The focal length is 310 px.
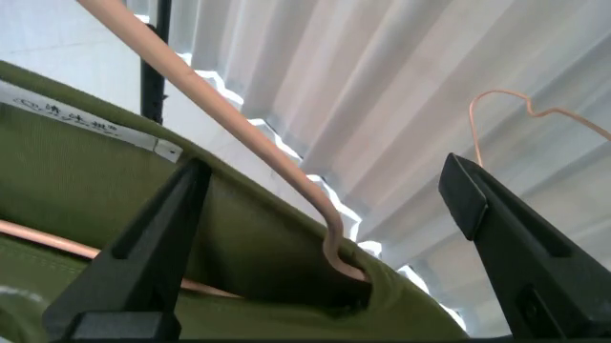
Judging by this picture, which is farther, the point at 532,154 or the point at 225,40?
the point at 225,40

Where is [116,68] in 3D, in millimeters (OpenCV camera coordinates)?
(-859, -476, 1410)

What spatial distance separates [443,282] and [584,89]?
850 millimetres

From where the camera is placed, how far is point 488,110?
2.931 ft

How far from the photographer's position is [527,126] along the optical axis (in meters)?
0.846

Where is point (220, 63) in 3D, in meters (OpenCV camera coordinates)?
(-0.424, -0.550, 1.566)

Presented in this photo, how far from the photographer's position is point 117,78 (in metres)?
1.381

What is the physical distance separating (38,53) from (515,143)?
1.827 metres

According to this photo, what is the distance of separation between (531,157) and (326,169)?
76.2 centimetres

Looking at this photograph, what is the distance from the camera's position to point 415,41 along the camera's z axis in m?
0.945

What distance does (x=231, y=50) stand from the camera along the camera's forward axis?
57.80 inches

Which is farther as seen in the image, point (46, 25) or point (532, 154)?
point (46, 25)

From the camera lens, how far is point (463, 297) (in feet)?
4.059

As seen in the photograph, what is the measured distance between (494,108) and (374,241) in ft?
2.331

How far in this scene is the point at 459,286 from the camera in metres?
1.222

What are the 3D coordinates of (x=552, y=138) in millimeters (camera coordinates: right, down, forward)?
(669, -89, 824)

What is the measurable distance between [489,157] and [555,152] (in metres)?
0.159

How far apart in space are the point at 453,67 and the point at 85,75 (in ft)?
4.760

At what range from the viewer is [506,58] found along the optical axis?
2.680ft

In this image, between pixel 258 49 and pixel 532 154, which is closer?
pixel 532 154

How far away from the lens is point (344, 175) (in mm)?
1354
